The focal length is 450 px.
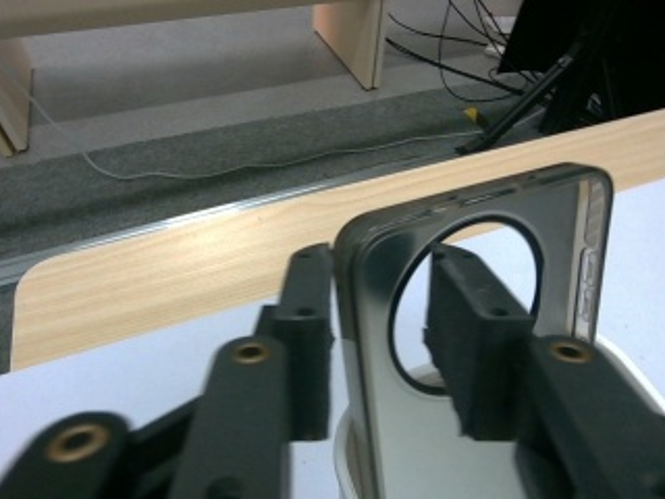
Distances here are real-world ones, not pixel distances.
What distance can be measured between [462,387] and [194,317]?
22.9 centimetres

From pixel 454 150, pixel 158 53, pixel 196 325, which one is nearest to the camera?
pixel 196 325

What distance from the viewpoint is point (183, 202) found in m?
1.32

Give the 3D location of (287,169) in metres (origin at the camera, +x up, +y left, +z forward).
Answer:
(0.251, 0.140, 1.425)

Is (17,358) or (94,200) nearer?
(17,358)

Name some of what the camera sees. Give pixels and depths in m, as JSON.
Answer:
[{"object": "grey case", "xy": [435, 439], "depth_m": 0.104}]

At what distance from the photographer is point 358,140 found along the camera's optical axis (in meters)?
1.54

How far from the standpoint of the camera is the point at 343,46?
181.1 cm

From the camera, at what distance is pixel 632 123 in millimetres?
445

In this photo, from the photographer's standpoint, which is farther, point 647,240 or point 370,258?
point 647,240

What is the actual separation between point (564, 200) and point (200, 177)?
1.38m

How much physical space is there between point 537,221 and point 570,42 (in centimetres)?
151.3

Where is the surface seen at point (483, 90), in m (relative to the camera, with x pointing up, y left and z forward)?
(0.632, -0.599, 1.773)

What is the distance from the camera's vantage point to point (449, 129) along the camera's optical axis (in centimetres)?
159.2

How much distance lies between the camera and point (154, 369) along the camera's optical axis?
23.8 cm

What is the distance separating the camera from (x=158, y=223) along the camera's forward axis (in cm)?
126.1

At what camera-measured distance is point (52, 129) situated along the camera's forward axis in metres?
1.54

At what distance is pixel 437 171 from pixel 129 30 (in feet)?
7.09
